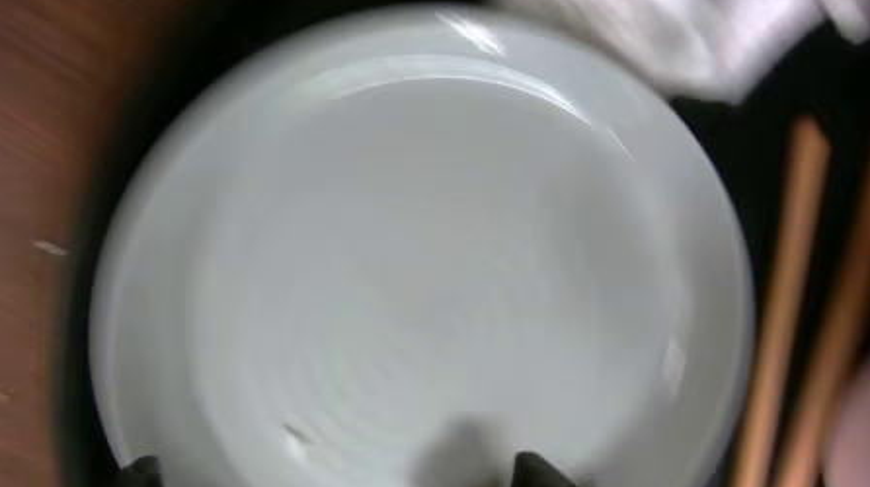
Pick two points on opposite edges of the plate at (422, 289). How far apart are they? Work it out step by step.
True size: about 18.6 cm
Edge pixels: (100, 405), (731, 206)
Apparent size = sqrt((731 - 100)^2 + (405 - 206)^2) = 662 px
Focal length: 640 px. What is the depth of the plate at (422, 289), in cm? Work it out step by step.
Depth = focal length * true size / apparent size = 640 * 18.6 / 662 = 18.0 cm
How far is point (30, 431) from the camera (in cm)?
19.8
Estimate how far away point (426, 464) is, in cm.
20.8
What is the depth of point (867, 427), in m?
0.20
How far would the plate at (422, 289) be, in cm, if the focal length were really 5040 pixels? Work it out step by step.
Depth = focal length * true size / apparent size = 5040 * 18.6 / 662 = 141.6 cm
